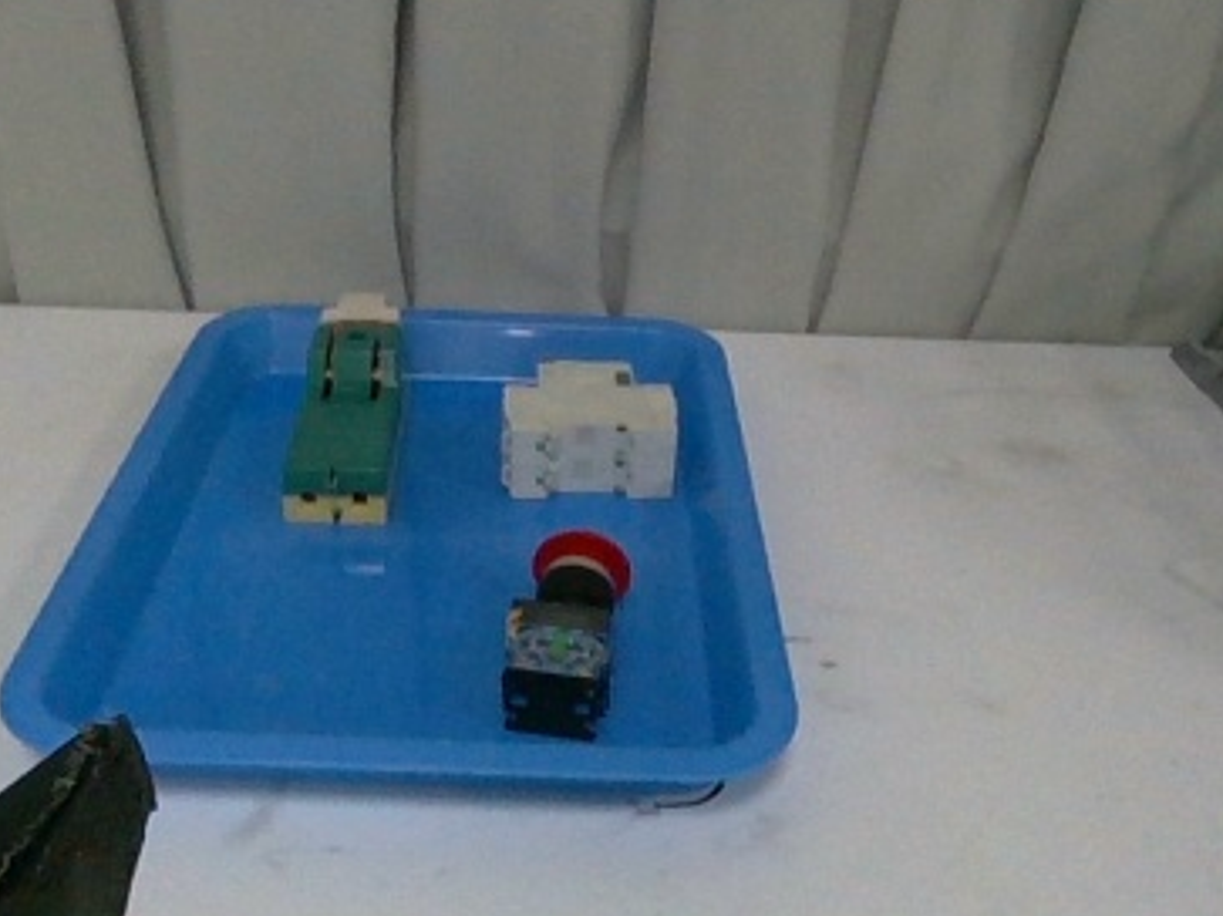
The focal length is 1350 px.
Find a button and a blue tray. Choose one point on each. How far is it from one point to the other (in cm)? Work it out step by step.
Button: at (564, 628), depth ≈ 47.6 cm
Blue tray: at (197, 634), depth ≈ 51.7 cm
Offset across the image ≈ 14.1 cm
Depth offset = 51.7 − 47.6 = 4.1 cm
Total distance = √(offset across the image² + depth offset²) = √(14.1² + 4.1²) = 14.7 cm
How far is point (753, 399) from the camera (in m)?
0.69
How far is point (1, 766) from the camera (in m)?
0.46
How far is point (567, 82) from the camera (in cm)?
66.3
